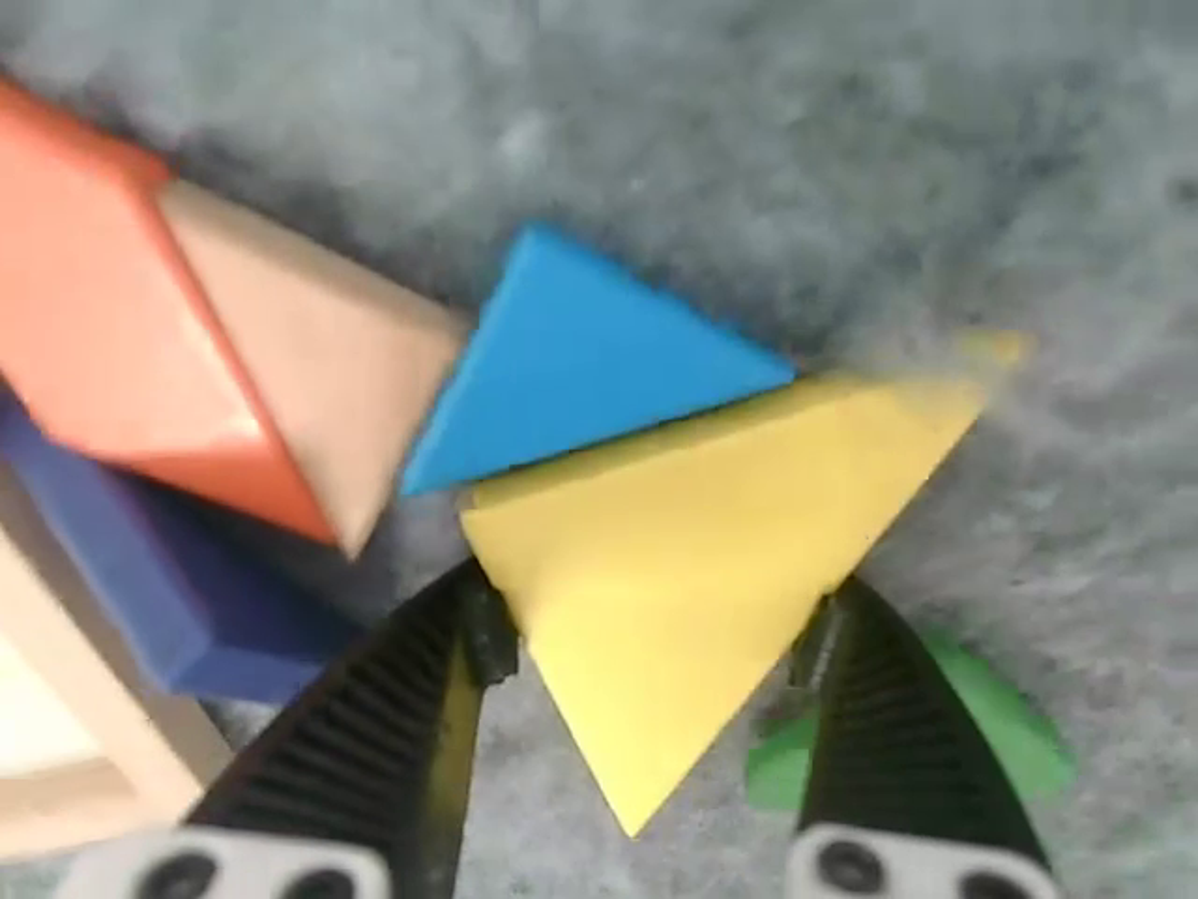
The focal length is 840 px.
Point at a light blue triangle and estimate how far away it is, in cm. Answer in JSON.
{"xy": [581, 356], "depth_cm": 9.4}
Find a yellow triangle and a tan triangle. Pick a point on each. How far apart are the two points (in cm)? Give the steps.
Yellow triangle: at (663, 560), depth ≈ 10.8 cm
Tan triangle: at (347, 354), depth ≈ 9.3 cm
Gap in the image plane ≈ 4.3 cm
Depth gap = 10.8 - 9.3 = 1.5 cm
Total distance = sqrt(gap in the image plane^2 + depth gap^2) = sqrt(4.3^2 + 1.5^2) = 4.6 cm
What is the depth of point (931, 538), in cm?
11.4
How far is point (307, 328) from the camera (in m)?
0.09
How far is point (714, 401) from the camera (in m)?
0.10
